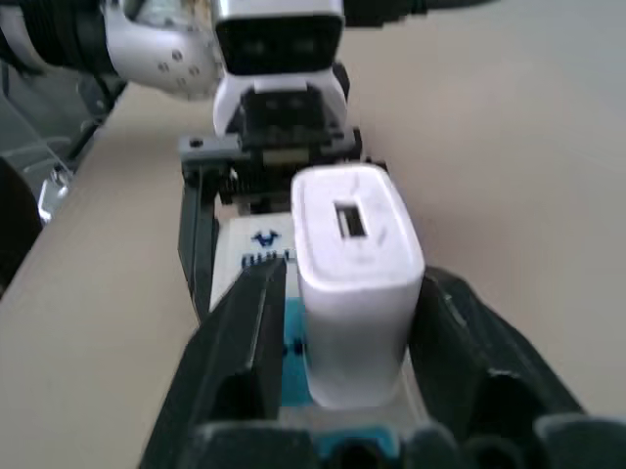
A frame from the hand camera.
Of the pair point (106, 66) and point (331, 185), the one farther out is point (106, 66).
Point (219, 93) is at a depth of 0.190 m.
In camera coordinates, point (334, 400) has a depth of 0.091 m.
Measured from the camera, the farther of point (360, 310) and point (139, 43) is point (139, 43).
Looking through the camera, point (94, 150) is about 0.272 m away.
